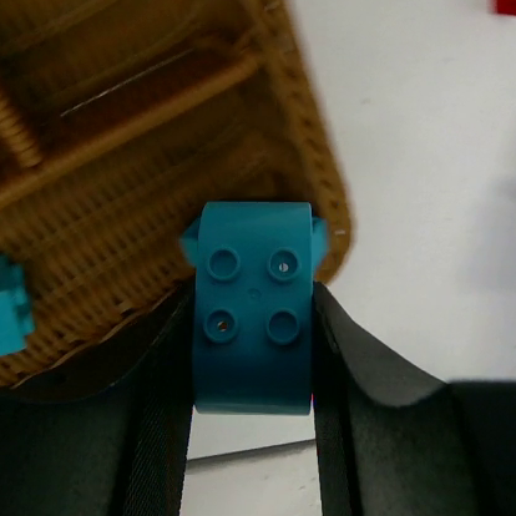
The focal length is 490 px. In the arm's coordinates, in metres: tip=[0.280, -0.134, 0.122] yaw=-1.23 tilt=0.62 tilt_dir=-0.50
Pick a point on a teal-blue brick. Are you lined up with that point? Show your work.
Teal-blue brick: pixel (256, 253)
Where the gripper would land if lowered straight down: (255, 286)
Offset right in the image ≈ -0.004 m
Offset up in the image ≈ 0.017 m
Image right, in the arm's axes = (cos(yaw), sin(yaw)) = (cos(-1.23), sin(-1.23)) = (0.334, -0.942)
Image up, in the arm's axes = (-sin(yaw), cos(yaw)) = (0.942, 0.334)
Move = offset right · image right + offset up · image up = -0.004 · (0.334, -0.942) + 0.017 · (0.942, 0.334) = (0.015, 0.009) m
New position = tip + move = (0.280, -0.134) + (0.015, 0.009) = (0.295, -0.125) m
Distance to move = √(0.015² + 0.009²) = 0.017 m
Lined up (within 0.02 m)? 0.017 < 0.02, so yes
